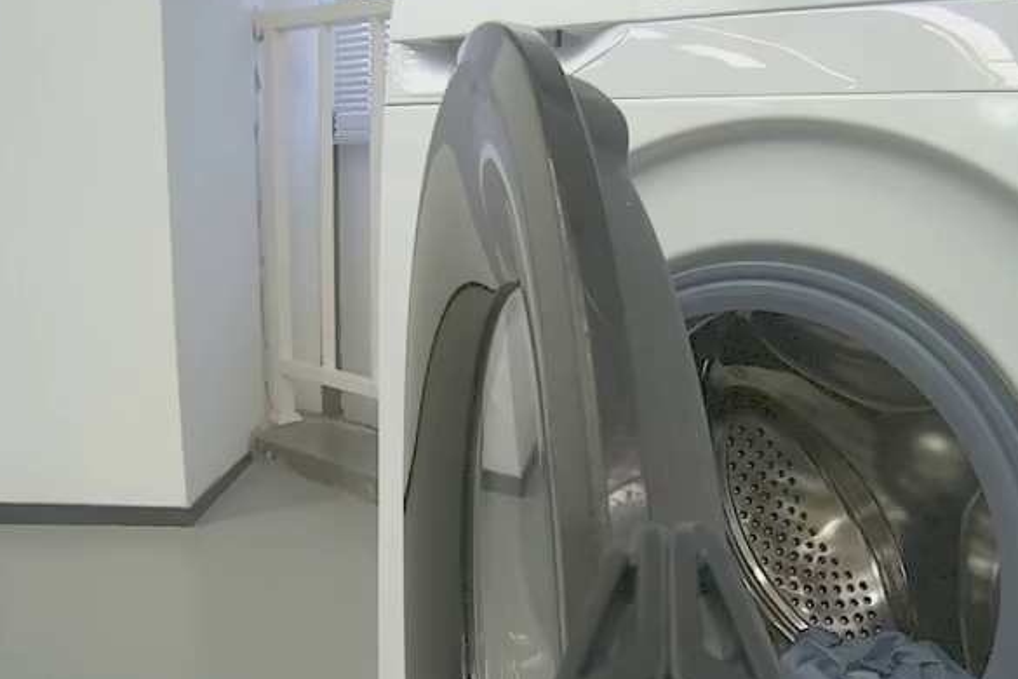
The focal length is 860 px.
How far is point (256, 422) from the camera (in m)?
1.738
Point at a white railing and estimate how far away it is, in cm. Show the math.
Position in the image: (287, 371)
Opposite edges: (322, 6), (322, 387)
Size in the image = 387 − 6 = 381 px
Physical size ≈ 69.4 cm
Distance = focal length × physical size ÷ size in the image = 860 × 69.4 ÷ 381 = 156.7 cm
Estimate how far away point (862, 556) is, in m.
0.757
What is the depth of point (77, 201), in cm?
138.5
